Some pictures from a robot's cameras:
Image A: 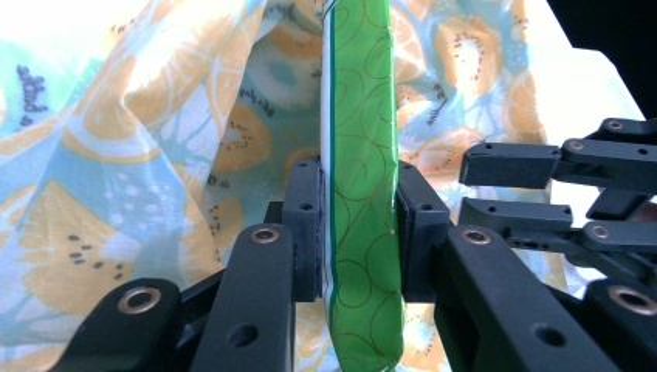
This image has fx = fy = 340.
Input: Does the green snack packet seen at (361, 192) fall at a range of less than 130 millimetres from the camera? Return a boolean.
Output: true
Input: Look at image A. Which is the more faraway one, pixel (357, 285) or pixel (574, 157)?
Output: pixel (574, 157)
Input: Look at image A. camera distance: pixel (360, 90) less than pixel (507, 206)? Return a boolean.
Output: true
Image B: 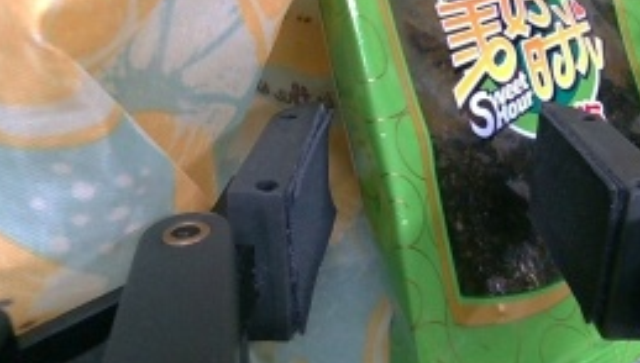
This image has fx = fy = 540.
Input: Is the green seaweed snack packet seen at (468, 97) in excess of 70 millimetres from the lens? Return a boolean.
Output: true
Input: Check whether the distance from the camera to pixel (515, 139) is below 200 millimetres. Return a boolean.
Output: true
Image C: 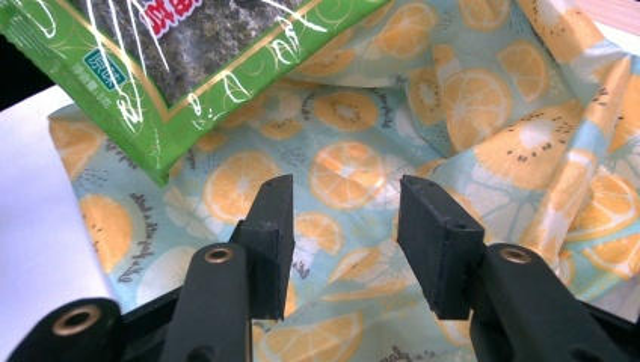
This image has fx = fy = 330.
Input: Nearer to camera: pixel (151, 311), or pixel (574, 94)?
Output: pixel (151, 311)
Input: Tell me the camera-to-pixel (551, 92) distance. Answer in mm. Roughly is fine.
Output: 142 millimetres
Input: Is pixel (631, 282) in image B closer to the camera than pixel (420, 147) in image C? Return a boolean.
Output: true
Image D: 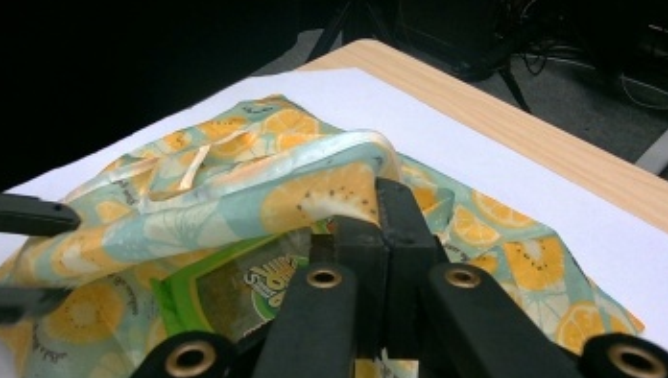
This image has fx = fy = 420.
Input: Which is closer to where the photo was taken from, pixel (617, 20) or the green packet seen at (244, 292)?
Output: the green packet seen at (244, 292)
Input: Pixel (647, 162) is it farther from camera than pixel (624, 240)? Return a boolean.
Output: true
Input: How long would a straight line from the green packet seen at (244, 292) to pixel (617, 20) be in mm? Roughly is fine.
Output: 1693 millimetres
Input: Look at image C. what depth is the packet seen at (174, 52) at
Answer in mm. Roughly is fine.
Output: 112 millimetres
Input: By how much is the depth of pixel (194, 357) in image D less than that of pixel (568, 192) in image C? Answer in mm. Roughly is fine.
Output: 42 millimetres
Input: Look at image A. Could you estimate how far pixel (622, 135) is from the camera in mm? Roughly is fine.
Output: 156 millimetres
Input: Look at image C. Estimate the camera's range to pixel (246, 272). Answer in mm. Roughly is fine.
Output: 64 millimetres
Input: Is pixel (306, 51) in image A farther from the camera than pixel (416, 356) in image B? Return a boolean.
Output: true
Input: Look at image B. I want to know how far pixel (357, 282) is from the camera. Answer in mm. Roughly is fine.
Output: 109 millimetres
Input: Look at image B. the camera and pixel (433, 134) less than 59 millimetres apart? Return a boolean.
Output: false
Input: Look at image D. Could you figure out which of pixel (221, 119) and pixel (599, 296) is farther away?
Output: pixel (221, 119)
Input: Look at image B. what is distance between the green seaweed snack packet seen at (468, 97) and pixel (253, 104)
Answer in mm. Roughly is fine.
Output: 45 millimetres
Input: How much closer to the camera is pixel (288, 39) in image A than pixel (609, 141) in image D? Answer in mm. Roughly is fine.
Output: 1236 millimetres
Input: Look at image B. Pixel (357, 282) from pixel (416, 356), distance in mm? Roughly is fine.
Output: 20 millimetres
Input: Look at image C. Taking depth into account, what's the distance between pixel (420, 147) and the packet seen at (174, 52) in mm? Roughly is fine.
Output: 164 millimetres
